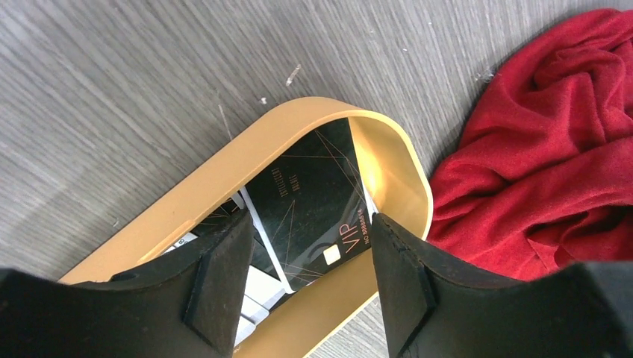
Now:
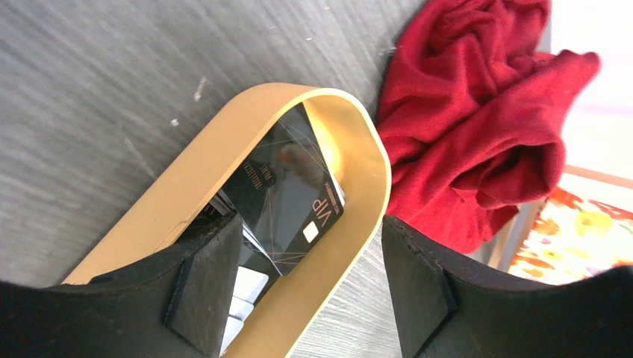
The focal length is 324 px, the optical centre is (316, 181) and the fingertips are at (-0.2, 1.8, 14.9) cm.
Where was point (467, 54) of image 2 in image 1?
[576, 93]
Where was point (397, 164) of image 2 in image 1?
[469, 195]
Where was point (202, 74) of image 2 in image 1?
[298, 63]
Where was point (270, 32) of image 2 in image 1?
[369, 36]
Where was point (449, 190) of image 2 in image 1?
[523, 240]
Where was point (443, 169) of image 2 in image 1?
[521, 211]
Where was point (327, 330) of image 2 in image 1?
[355, 349]
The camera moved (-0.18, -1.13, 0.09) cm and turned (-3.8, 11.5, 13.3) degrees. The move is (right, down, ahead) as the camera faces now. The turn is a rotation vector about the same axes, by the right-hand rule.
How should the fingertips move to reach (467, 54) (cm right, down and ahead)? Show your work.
Same point in image 1: (576, 93)
Lens distortion: small
Without the rotation = (576, 93) rotated by (3.8, -11.5, -13.3) degrees = (462, 36)
Disparity in y = 36 - 54 = -18 px
Pixels from centre = 36 - 181 = -145 px
Depth = (focal length × move down - pixels from centre × move ahead) / disparity = (324 × (-1.13) - (-145) × 0.09) / (-18) = (-366.12 - (-13.05)) / (-18) = -353.07 / (-18) = 19.6 cm
Right of the camera ≈ 9.3 cm
Down from the camera ≈ -7.7 cm
Offset = (right, down, depth) - fingertips = (9.3, -7.7, 19.6) - (-0.2, 1.8, 14.9) = (9.5, -9.5, 4.7) cm
Would closing now pinch that exact spot? no
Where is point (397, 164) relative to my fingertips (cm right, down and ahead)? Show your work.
Same point in image 1: (469, 195)
Lens distortion: small
Without the rotation = (469, 195) rotated by (3.8, -11.5, -13.3) degrees = (393, 147)
Disparity in y = 147 - 164 = -17 px
Pixels from centre = 147 - 181 = -34 px
Depth = (focal length × move down - pixels from centre × move ahead) / disparity = (324 × (-1.13) - (-34) × 0.09) / (-17) = (-366.12 - (-3.06)) / (-17) = -363.06 / (-17) = 21.4 cm
Right of the camera = (x - centre x) × depth / focal length = (397 - 316) × 21.4 / 324 = 5.3 cm
Down from the camera = (y - centre y) × depth / focal length = (164 - 181) × 21.4 / 324 = -1.1 cm
Offset = (right, down, depth) - fingertips = (5.3, -1.1, 21.4) - (-0.2, 1.8, 14.9) = (5.5, -2.9, 6.5) cm
Would closing now pinch that exact spot? no
